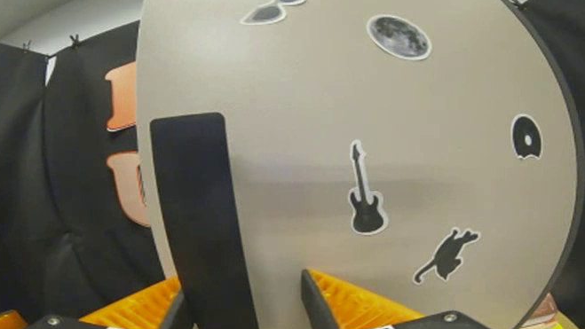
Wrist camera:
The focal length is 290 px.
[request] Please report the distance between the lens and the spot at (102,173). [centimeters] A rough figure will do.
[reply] 63 centimeters, roughly.
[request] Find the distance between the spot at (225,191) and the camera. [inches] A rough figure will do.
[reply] Roughly 4 inches.
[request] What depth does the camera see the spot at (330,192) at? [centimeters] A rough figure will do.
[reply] It's roughly 14 centimeters from the lens.
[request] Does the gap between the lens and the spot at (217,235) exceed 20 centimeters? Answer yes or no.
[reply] No.
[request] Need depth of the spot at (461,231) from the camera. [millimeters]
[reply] About 150 millimeters.
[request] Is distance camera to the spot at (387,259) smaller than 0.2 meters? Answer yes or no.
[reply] Yes.
